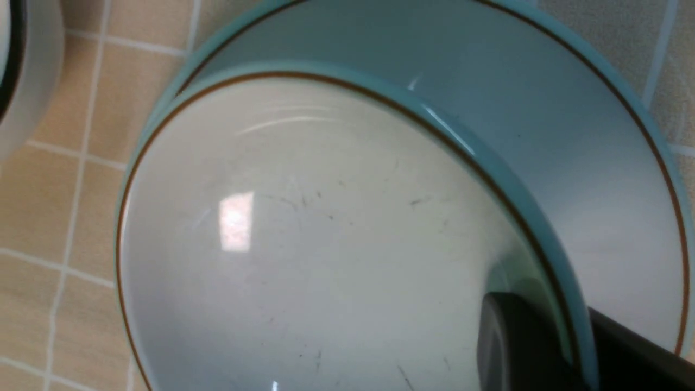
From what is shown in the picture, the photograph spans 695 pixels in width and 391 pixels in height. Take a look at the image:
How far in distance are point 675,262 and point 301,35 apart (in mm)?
134

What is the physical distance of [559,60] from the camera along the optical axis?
0.487 feet

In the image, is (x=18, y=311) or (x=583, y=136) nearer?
(x=583, y=136)

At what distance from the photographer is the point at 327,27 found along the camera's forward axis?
161 mm

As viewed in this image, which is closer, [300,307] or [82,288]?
[300,307]

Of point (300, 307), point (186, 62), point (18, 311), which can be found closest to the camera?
point (300, 307)

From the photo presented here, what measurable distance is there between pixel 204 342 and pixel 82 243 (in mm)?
78

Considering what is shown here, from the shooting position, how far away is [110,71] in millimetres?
187

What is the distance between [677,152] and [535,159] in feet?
0.131

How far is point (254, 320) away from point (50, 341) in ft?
0.352

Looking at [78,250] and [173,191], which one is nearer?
[173,191]

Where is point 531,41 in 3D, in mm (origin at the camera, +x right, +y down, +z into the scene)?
(55, -49, 150)

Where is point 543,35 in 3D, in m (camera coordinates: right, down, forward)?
(0.059, -0.050, 0.149)

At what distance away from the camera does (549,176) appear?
0.149 m

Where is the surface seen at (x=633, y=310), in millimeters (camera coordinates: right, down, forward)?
(84, 32, 145)

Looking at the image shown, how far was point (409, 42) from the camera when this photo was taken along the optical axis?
0.155m

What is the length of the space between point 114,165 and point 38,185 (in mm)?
36

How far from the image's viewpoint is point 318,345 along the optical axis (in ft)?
0.468

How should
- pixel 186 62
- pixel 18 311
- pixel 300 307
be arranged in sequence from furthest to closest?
1. pixel 18 311
2. pixel 186 62
3. pixel 300 307

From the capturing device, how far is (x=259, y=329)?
0.146 metres

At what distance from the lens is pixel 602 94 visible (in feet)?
0.481

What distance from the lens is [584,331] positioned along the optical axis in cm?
8.6

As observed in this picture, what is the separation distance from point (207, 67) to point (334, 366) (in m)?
0.108
